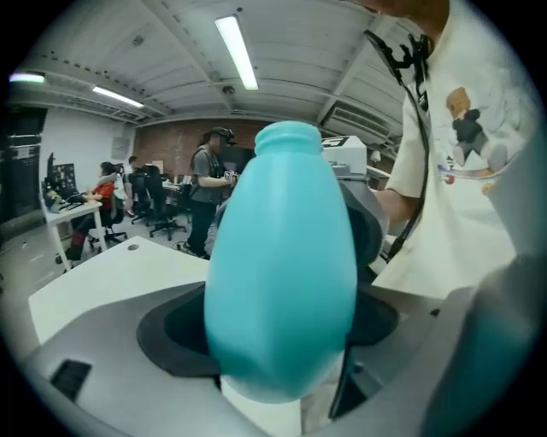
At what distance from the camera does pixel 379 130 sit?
1.91 metres

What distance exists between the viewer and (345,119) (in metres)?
1.94

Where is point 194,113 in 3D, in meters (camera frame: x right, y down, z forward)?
(-2.001, -2.716, 2.492)

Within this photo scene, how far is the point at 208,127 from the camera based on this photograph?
2690 millimetres

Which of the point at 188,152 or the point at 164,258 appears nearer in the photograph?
the point at 164,258

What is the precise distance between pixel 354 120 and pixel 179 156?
4229 mm

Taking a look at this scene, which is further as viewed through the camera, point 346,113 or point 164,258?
point 346,113

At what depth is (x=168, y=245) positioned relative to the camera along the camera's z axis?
1.65 meters

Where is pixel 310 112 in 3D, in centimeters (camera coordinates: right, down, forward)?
(88.7, -245.2, 240.8)

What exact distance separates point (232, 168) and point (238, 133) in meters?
1.02

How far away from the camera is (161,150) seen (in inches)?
110.23

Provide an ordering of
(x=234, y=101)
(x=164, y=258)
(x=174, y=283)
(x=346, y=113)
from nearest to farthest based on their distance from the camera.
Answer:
1. (x=174, y=283)
2. (x=164, y=258)
3. (x=346, y=113)
4. (x=234, y=101)

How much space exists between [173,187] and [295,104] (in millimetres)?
3269

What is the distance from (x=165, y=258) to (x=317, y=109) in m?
3.44

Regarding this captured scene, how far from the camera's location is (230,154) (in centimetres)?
246.8

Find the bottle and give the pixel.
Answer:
[281, 255]

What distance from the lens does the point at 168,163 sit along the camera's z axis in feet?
9.54

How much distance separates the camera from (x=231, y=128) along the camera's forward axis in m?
2.71
